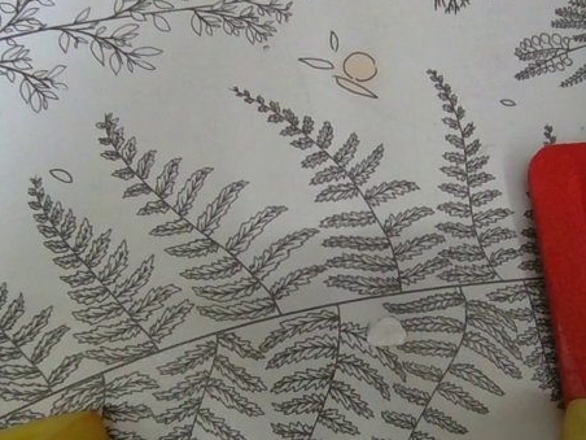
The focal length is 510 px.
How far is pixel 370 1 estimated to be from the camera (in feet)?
0.385

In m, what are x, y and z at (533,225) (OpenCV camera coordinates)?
(0.050, 0.001, 0.103)

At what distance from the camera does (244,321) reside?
0.100 meters

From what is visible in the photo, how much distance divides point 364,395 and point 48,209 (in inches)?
2.94

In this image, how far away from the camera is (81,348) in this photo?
100mm

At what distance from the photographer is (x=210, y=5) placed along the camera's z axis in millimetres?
118

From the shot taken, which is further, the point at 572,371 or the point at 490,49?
the point at 490,49

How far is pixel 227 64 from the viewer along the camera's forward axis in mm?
114

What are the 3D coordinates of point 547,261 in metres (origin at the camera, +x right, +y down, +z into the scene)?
(0.051, 0.008, 0.097)

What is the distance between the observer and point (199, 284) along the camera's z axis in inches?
4.02

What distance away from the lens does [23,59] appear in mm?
116

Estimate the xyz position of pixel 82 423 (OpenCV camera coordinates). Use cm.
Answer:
(-3.6, 3.5, 8.7)

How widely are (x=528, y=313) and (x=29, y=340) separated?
0.326 ft

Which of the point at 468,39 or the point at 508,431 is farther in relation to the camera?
the point at 468,39

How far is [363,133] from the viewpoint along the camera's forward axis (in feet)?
0.358

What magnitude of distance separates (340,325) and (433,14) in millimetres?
74

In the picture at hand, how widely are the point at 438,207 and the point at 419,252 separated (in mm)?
11

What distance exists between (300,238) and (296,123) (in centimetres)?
2.5

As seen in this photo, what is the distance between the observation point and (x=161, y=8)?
0.389 feet

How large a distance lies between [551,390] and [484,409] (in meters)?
0.014
